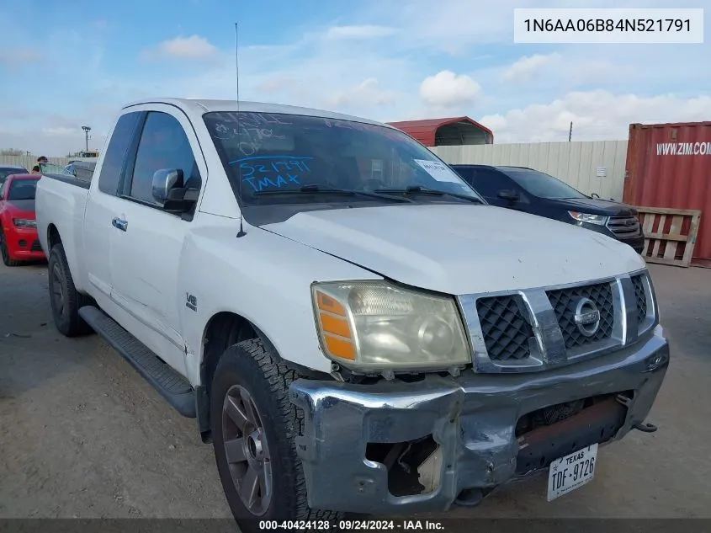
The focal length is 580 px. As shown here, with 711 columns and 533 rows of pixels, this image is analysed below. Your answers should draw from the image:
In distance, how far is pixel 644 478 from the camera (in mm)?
3037

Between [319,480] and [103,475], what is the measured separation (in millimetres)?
1599

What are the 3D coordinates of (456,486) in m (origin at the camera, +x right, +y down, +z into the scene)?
(0.32, 0.70, 1.86)

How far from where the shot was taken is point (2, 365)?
14.5 feet

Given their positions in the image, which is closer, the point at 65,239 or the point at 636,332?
the point at 636,332

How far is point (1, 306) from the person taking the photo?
6277 millimetres

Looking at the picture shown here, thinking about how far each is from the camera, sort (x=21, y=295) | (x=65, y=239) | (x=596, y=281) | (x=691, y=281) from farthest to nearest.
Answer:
(x=691, y=281)
(x=21, y=295)
(x=65, y=239)
(x=596, y=281)

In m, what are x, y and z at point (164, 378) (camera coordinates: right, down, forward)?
(-1.00, 0.59, 3.04)

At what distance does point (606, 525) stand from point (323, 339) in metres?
1.72

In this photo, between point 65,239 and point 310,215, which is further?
point 65,239

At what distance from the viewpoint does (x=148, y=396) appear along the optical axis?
3.90 metres

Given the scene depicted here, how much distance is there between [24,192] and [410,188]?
8.32 metres

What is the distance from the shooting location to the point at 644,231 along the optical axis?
1066cm

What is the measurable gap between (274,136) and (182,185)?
0.55 meters

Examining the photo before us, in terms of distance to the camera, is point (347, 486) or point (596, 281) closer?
point (347, 486)

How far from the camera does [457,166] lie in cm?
983

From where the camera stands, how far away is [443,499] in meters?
1.87

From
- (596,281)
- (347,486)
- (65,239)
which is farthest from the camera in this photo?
(65,239)

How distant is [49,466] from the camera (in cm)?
297

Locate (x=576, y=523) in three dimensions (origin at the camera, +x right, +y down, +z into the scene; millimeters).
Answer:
(1007, 1168, 2646)

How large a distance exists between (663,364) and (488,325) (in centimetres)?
95

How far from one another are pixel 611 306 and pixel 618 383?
0.99 ft

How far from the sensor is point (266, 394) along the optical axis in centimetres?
202
